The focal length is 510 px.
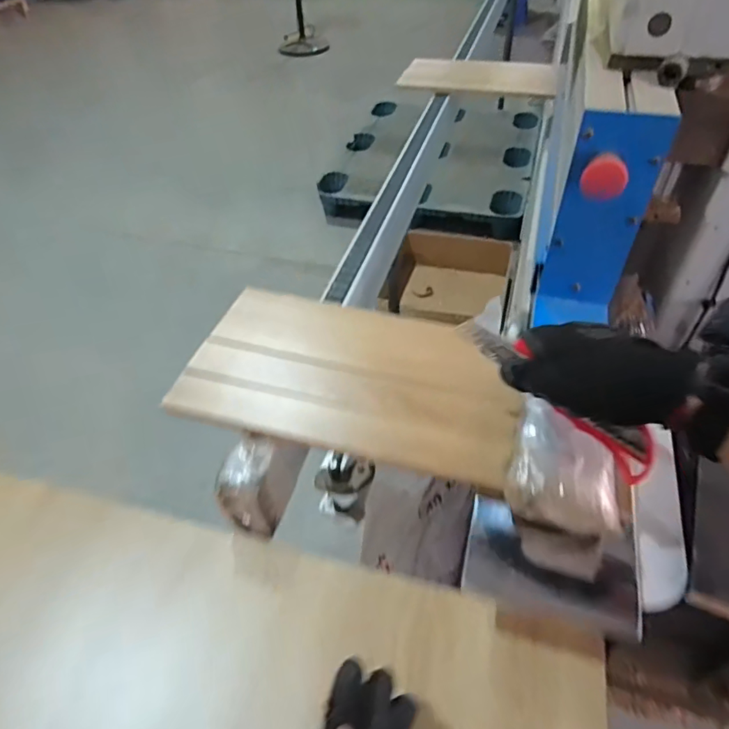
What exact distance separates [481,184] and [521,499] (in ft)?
6.492

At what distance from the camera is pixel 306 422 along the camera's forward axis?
52.8 centimetres

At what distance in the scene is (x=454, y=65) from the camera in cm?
115.9

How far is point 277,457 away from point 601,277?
0.401m

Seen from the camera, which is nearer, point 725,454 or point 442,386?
point 725,454

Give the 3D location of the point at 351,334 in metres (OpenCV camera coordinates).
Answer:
(-0.015, -0.035, 0.601)

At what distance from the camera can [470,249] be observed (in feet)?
6.555

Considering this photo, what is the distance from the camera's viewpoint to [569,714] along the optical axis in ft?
1.338

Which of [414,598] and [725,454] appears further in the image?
[414,598]

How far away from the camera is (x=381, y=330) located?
60.0 centimetres

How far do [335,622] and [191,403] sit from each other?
0.855 feet

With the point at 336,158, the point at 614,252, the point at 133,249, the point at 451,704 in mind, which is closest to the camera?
the point at 451,704

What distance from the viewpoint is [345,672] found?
36.2 centimetres

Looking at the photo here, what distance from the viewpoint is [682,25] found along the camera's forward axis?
48.2cm

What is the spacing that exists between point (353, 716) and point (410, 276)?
5.807 ft

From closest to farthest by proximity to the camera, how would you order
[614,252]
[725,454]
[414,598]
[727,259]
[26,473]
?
1. [725,454]
2. [414,598]
3. [614,252]
4. [727,259]
5. [26,473]

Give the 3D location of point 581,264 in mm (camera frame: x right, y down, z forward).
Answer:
(240, -111, 565)

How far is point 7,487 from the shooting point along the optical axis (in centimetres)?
55.3

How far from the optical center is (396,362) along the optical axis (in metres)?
0.572

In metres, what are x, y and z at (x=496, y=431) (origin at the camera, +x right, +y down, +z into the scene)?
(0.129, 0.065, 0.500)

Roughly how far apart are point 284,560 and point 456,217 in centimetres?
187.1

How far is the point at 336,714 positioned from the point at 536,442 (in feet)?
0.876

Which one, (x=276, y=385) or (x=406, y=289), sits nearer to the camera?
(x=276, y=385)
